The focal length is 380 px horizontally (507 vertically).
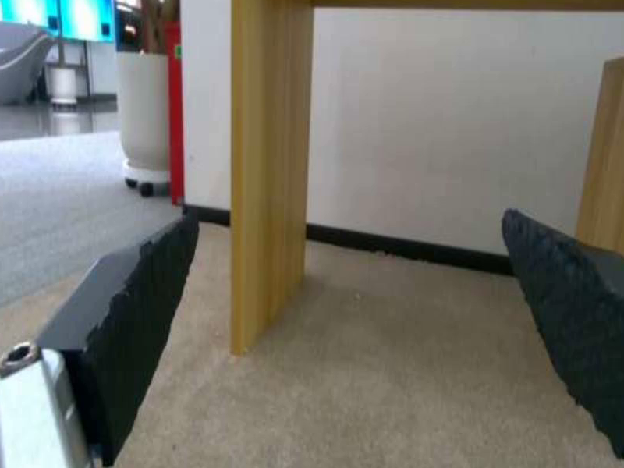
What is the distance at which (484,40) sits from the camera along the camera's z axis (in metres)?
1.129

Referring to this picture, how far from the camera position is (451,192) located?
1.219 metres

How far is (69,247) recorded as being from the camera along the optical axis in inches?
48.51

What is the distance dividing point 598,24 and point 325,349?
1.023 meters

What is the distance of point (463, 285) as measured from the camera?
1.112 meters

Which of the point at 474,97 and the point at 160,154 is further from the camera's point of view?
the point at 160,154

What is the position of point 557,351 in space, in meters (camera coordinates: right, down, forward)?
(0.065, 0.023, 0.099)

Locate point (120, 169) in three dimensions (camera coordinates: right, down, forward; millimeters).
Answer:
(-1181, -297, 2371)

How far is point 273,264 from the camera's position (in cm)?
89.4

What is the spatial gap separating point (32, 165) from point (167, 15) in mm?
1191

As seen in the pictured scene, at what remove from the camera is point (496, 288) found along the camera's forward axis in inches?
43.20

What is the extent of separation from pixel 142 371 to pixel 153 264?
0.066 feet

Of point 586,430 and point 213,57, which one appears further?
point 213,57

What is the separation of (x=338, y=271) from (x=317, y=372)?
44.9cm

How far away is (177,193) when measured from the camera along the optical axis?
1.720 m

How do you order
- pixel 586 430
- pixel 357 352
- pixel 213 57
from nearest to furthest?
pixel 586 430 → pixel 357 352 → pixel 213 57

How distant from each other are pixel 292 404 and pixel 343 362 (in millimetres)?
152

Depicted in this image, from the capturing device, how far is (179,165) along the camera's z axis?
1696 millimetres

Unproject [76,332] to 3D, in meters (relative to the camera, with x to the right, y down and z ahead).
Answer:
(-0.048, 0.015, 0.079)

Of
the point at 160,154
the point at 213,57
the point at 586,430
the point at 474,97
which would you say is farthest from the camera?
the point at 160,154

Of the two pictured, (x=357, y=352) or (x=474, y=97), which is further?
(x=474, y=97)

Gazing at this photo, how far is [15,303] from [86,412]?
41.71 inches

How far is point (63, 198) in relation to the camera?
67.96 inches
